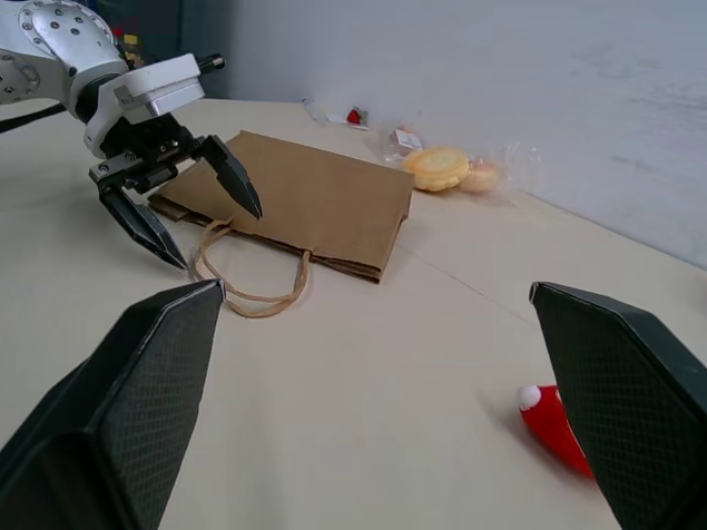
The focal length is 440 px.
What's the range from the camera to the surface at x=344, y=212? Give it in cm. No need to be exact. 41 centimetres
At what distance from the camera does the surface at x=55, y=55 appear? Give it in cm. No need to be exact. 28 centimetres
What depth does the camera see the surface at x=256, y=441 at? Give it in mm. 214 millimetres
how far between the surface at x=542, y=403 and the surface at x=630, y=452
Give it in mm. 193 millimetres
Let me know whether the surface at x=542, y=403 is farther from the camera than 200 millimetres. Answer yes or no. yes
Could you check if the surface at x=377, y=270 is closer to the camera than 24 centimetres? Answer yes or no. no
